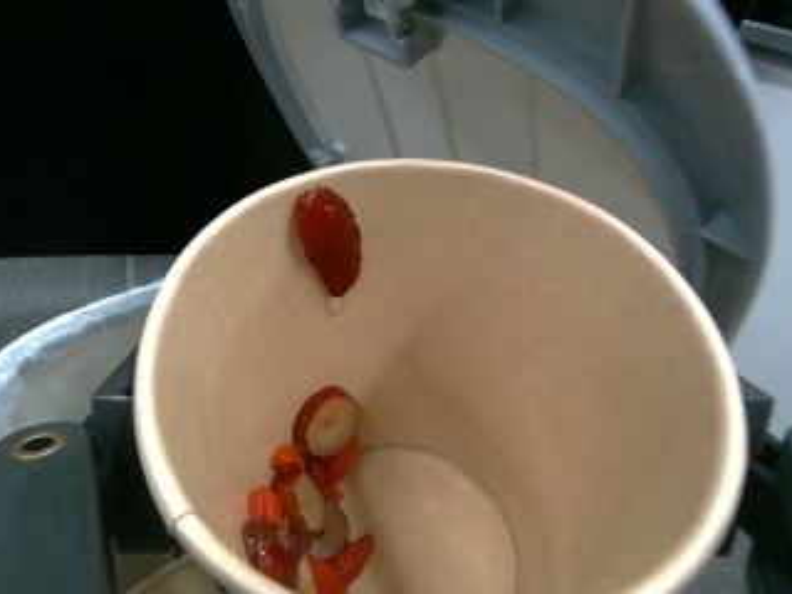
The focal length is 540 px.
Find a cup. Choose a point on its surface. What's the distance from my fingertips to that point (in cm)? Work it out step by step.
Where the fingertips would meet: at (394, 328), depth ≈ 11.2 cm
Cup: at (518, 342), depth ≈ 11.7 cm
Ahead = object depth − fingertip depth = 11.7 − 11.2 = 0.5 cm
Right of the fingertips ≈ 2.7 cm
Down from the fingertips ≈ 0.3 cm
Distance = √(ahead² + right² + down²) = √(0.5² + 2.7² + 0.3²) = 2.8 cm
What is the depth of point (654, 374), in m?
0.082
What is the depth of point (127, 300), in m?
0.238
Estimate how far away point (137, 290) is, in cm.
24.3
